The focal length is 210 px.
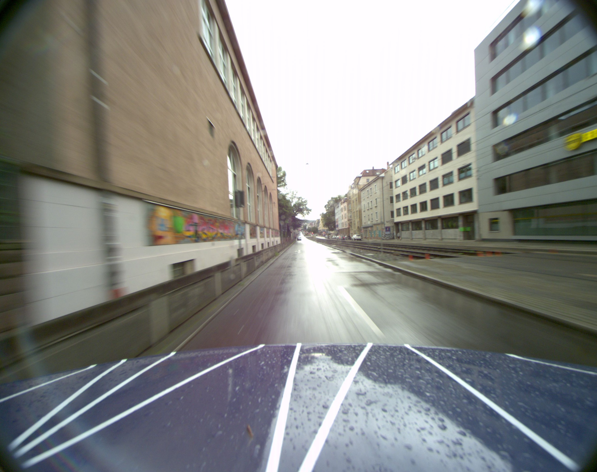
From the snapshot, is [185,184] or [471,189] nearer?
[185,184]

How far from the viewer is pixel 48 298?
10.9ft

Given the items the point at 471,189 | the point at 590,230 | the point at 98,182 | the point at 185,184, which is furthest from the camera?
the point at 471,189

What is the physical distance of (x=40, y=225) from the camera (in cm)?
337

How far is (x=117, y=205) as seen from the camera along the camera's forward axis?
4.81 metres

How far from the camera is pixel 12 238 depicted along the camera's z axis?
317cm

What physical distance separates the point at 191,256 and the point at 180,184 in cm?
260

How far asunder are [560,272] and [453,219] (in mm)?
30478

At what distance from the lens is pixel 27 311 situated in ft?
10.2

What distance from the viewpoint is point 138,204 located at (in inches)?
214

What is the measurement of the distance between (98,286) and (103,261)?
50 centimetres

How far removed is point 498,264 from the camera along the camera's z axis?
7866 millimetres

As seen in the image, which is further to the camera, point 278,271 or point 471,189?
point 471,189

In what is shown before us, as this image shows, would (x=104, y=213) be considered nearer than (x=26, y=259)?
No

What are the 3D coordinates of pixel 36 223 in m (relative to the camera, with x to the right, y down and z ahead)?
(-4.16, -0.23, 3.31)

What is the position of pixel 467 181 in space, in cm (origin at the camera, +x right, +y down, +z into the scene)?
(2068, -705, 2581)

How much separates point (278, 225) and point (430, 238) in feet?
84.2

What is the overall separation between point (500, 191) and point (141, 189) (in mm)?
28263

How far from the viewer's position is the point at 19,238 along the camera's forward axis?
10.4ft

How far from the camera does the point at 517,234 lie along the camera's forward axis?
788 inches

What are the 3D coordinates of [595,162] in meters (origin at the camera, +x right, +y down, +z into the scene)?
(18.12, -4.61, 12.82)

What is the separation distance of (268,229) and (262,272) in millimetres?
18065

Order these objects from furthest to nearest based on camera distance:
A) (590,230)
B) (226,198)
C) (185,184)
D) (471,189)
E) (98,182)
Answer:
(471,189)
(590,230)
(226,198)
(185,184)
(98,182)
